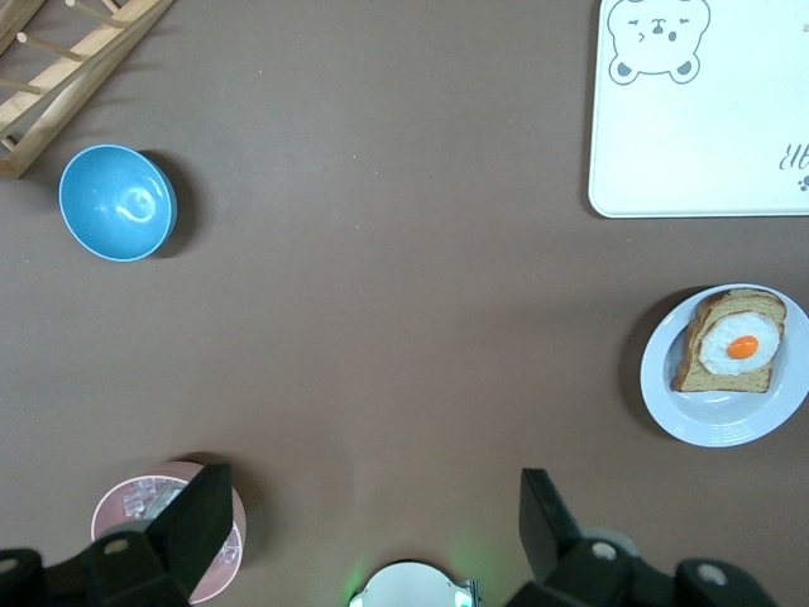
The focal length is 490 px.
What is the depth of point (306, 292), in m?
0.644
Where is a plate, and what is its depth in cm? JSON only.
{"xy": [717, 417], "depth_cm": 64.6}
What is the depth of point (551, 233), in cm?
61.8
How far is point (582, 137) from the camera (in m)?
0.590
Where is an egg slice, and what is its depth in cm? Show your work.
Position in the image: (740, 344)
Endpoints: (702, 343), (778, 343)
Span in pixels = 778 - 702 = 76 px
True span: about 9.0 cm
Distance from the camera = focal length * true span / span in pixels = 490 * 9.0 / 76 = 58.0 cm
